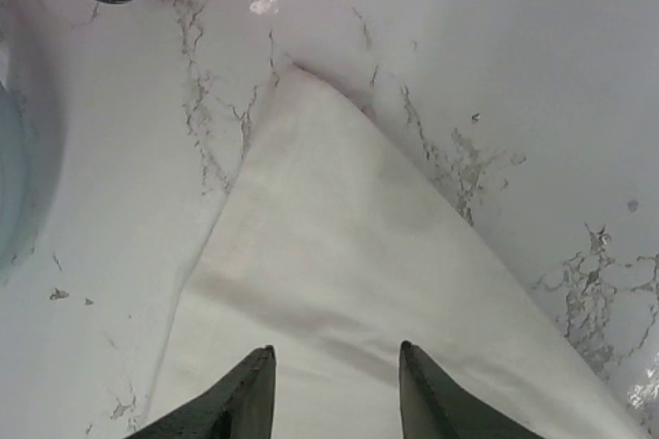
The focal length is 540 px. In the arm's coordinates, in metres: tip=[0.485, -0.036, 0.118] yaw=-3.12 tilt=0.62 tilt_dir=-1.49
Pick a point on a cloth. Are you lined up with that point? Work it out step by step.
Cloth: at (337, 259)
Going straight down, the gripper lands at: (347, 275)
Error right in the picture ≈ -0.004 m
Error up in the picture ≈ 0.007 m
Picture right, in the arm's axes = (cos(yaw), sin(yaw)) = (cos(-3.12), sin(-3.12)) = (-1.000, -0.022)
Picture up, in the arm's axes = (-sin(yaw), cos(yaw)) = (0.022, -1.000)
Move = error right × picture right + error up × picture up = -0.004 × (-1.000, -0.022) + 0.007 × (0.022, -1.000) = (0.004, -0.007) m
Target = tip + move = (0.485, -0.036) + (0.004, -0.007) = (0.489, -0.043) m
Distance to move = √(0.004² + (-0.007)²) = 0.008 m
Lined up (within 0.02 m)? 0.008 < 0.02, so yes
